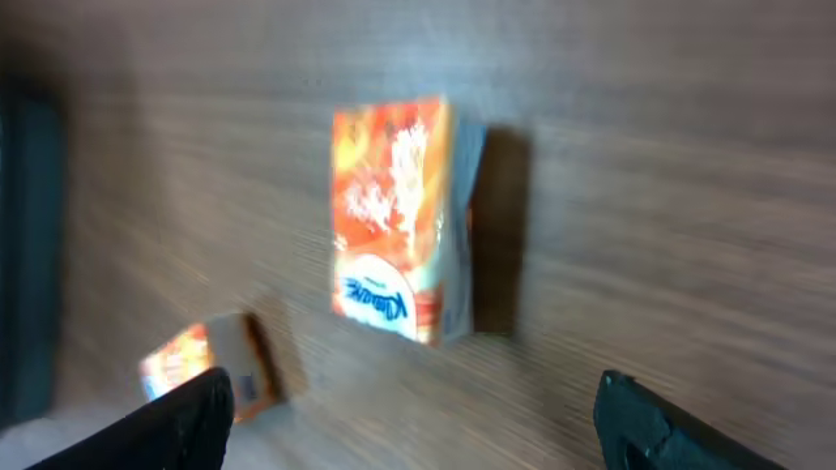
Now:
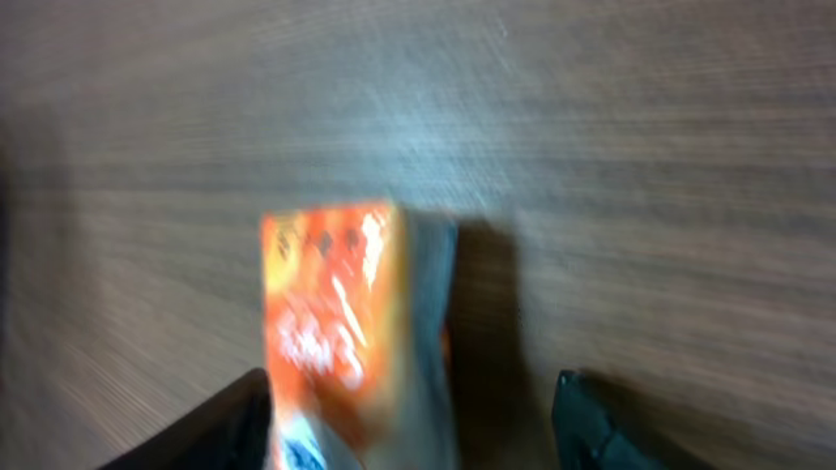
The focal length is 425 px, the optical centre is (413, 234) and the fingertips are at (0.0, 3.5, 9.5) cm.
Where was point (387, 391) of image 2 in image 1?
[427, 234]
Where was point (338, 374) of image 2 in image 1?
[394, 221]
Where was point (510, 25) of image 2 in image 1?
out of view
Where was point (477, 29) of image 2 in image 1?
out of view
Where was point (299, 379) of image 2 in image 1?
[362, 229]
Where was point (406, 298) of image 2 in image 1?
[449, 169]
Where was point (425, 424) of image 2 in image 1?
[451, 262]
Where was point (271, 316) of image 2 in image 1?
[338, 188]
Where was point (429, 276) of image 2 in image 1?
[464, 159]
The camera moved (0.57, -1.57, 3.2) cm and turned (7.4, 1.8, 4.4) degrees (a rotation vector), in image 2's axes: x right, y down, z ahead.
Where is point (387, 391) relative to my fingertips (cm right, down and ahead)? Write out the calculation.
Same point in image 1: (427, 234)
Lens distortion: small
Without the rotation = (427, 234) rotated by (-7.4, -1.8, -4.4) degrees = (416, 289)
Parallax in y = 289 - 391 = -102 px
Pixels from centre = 289 - 234 = 55 px
Depth = (focal length * move down - pixels from centre * move ahead) / parallax = (425 * (-1.57) - 55 * 3.2) / (-102) = (-667.25 - 176) / (-102) = -843.25 / (-102) = 8.3 cm
Right of the camera = (x - centre x) * depth / focal length = (387 - 413) * 8.3 / 425 = -0.5 cm
Down from the camera = (y - centre y) * depth / focal length = (391 - 234) * 8.3 / 425 = 3.1 cm
Offset = (right, down, depth) - fingertips = (-0.5, 3.1, 8.3) - (0.0, 3.5, 9.5) = (-0.5, -0.4, -1.2) cm
Would closing now pinch that exact spot? yes
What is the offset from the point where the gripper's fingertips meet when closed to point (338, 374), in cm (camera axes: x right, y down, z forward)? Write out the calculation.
Same point in image 1: (394, 221)
Lens distortion: small
Without the rotation = (394, 221) rotated by (-7.4, -1.8, -4.4) degrees = (382, 278)
Parallax in y = 278 - 374 = -96 px
Pixels from centre = 278 - 234 = 44 px
Depth = (focal length * move down - pixels from centre * move ahead) / parallax = (425 * (-1.57) - 44 * 3.2) / (-96) = (-667.25 - 140.8) / (-96) = -808.05 / (-96) = 8.4 cm
Right of the camera = (x - centre x) * depth / focal length = (338 - 413) * 8.4 / 425 = -1.5 cm
Down from the camera = (y - centre y) * depth / focal length = (374 - 234) * 8.4 / 425 = 2.8 cm
Offset = (right, down, depth) - fingertips = (-1.5, 2.8, 8.4) - (0.0, 3.5, 9.5) = (-1.5, -0.7, -1.1) cm
Would closing now pinch that exact spot? maybe
